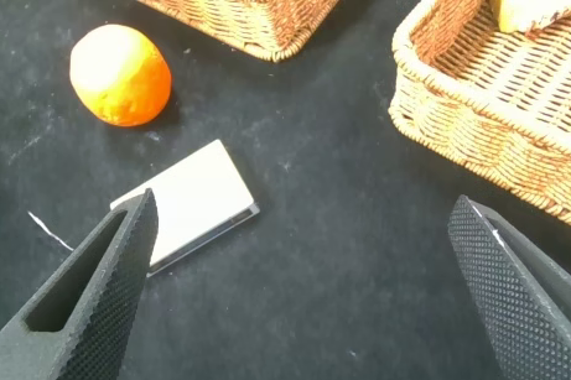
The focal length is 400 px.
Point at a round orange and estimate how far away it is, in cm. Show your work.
Location: (120, 74)
Opposite edges: (88, 108), (153, 43)
Span in the image = √((153 − 88)² + (108 − 43)²) = 92 px
Real span ≈ 7.0 cm
Distance = focal length × real span ÷ span in the image = 400 × 7.0 ÷ 92 = 30.4 cm
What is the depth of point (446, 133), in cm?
25.5
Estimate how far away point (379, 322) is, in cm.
24.8
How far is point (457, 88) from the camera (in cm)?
21.4
